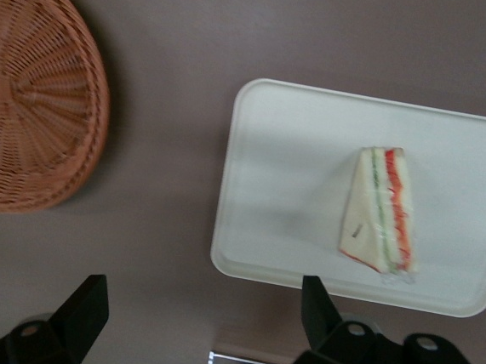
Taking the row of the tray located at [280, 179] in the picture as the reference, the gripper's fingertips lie below it.
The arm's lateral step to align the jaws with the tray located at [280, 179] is 7.5 cm to the right.
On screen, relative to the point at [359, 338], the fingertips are higher.
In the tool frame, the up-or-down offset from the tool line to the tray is 0.3 cm up.
